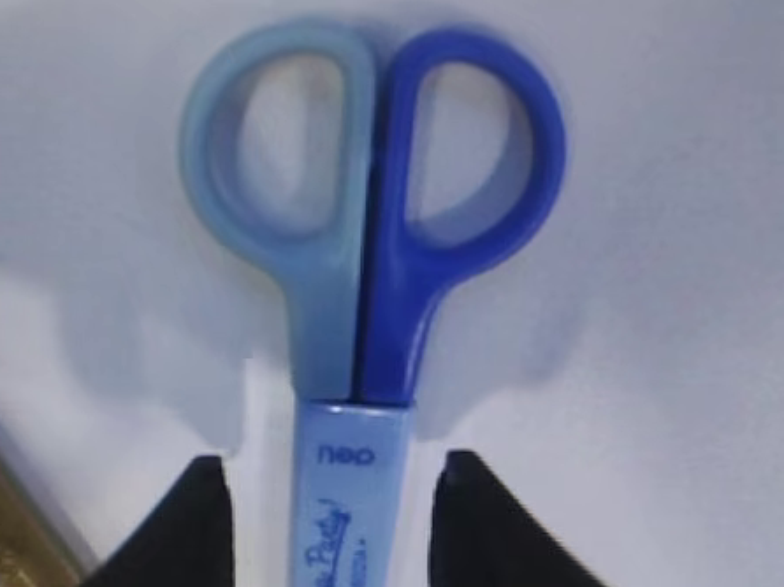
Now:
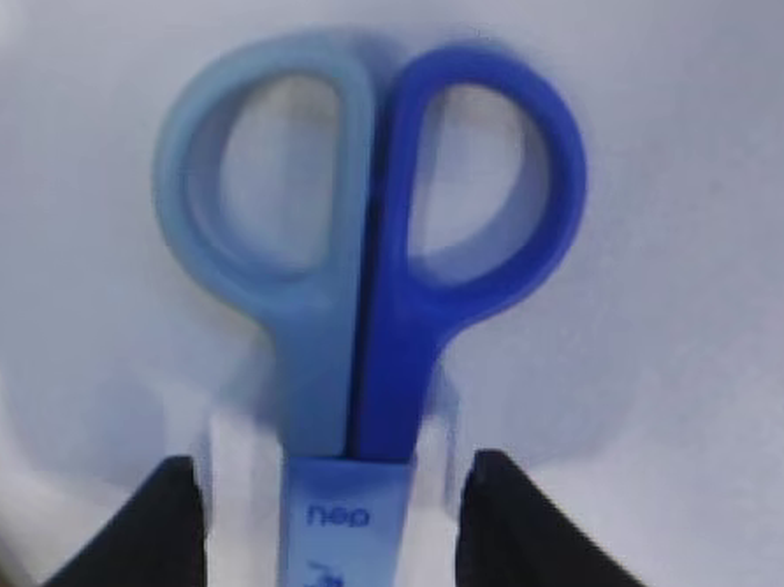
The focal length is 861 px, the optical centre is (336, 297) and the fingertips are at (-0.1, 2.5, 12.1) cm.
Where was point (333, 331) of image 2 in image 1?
[339, 287]
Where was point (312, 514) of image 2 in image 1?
[321, 453]
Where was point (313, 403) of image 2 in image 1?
[322, 351]
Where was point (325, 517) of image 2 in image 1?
[333, 456]
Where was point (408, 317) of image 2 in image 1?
[407, 274]
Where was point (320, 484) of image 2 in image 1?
[329, 426]
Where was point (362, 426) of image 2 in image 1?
[367, 373]
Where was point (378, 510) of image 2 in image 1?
[382, 450]
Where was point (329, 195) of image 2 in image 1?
[336, 164]
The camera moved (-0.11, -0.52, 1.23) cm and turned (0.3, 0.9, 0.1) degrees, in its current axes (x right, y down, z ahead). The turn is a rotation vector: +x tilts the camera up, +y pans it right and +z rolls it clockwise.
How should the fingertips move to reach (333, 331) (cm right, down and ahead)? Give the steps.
In image 1: (339, 287)
Lens distortion: small
Without the rotation = (339, 287) rotated by (-0.3, -0.9, -0.1) degrees = (325, 292)
Disparity in y = 292 − 331 = -39 px
Pixels from centre = 292 − 297 = -5 px
Depth = (focal length × move down − pixels from centre × move ahead) / disparity = (861 × (-0.52) − (-5) × 1.23) / (-39) = (-447.72 − (-6.15)) / (-39) = -441.57 / (-39) = 11.3 cm
Right of the camera = (x − centre x) × depth / focal length = (333 − 336) × 11.3 / 861 = 0.0 cm
Down from the camera = (y − centre y) × depth / focal length = (331 − 297) × 11.3 / 861 = 0.4 cm
Offset = (right, down, depth) − fingertips = (0.0, 0.4, 11.3) − (-0.1, 2.5, 12.1) = (0.1, -2.1, -0.8) cm
Between the fingers? no
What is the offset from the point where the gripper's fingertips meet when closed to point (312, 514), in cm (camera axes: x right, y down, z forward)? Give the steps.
In image 1: (321, 453)
Lens distortion: small
Without the rotation = (321, 453) rotated by (-0.3, -0.9, -0.1) degrees = (308, 458)
Disparity in y = 458 − 514 = -56 px
Pixels from centre = 458 − 297 = 161 px
Depth = (focal length × move down − pixels from centre × move ahead) / disparity = (861 × (-0.52) − 161 × 1.23) / (-56) = (-447.72 − 198.03) / (-56) = -645.75 / (-56) = 11.5 cm
Right of the camera = (x − centre x) × depth / focal length = (312 − 336) × 11.5 / 861 = -0.3 cm
Down from the camera = (y − centre y) × depth / focal length = (514 − 297) × 11.5 / 861 = 2.9 cm
Offset = (right, down, depth) − fingertips = (-0.3, 2.9, 11.5) − (-0.1, 2.5, 12.1) = (-0.2, 0.4, -0.6) cm
Between the fingers? yes
